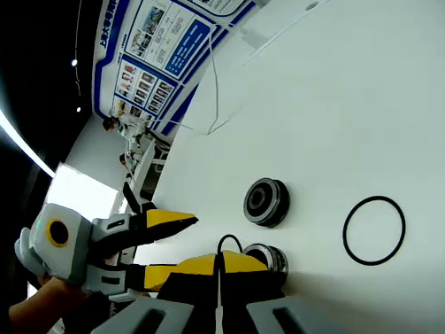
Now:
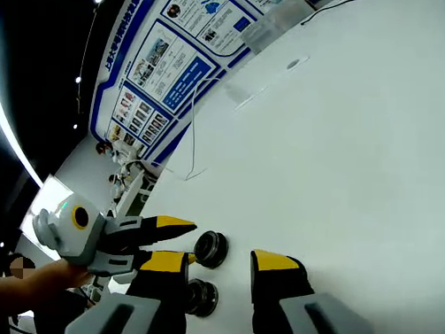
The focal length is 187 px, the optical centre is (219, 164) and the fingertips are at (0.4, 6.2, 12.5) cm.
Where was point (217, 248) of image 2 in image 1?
[279, 199]
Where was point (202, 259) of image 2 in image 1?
[259, 216]
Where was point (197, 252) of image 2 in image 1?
[252, 207]
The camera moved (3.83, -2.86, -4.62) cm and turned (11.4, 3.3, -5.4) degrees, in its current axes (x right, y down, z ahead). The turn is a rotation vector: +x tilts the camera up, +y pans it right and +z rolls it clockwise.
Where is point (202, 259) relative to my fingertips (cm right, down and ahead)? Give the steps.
Match in image 1: (259, 216)
Lens distortion: too large to triangulate
Depth ~ 18.4 cm
Right of the camera ~ -1.9 cm
Down from the camera ~ 10.3 cm
From the fingertips = (right, down, depth) - fingertips = (-1.9, 10.3, 18.4) - (0.4, 6.2, 12.5) = (-2.3, 4.1, 5.9) cm
Is that point where the fingertips would close? no
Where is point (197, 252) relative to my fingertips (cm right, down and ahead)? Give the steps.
Match in image 1: (252, 207)
Lens distortion: small
Corrected for the turn = (252, 207) rotated by (-11.4, -3.3, 5.4) degrees = (237, 251)
Parallax in x = 237 - 197 = 40 px
Pixels from centre = 237 - 219 = 18 px
Depth = (focal length * move right - pixels from centre * move ahead) / parallax = (187 * 3.83 - 18 * (-4.62)) / 40 = (716.21 - (-83.16)) / 40 = 799.37 / 40 = 20.0 cm
Right of the camera ~ -2.5 cm
Down from the camera ~ 10.2 cm
From the fingertips = (right, down, depth) - fingertips = (-2.5, 10.2, 20.0) - (0.4, 6.2, 12.5) = (-2.9, 4.0, 7.5) cm
Is that point where the fingertips would close? no
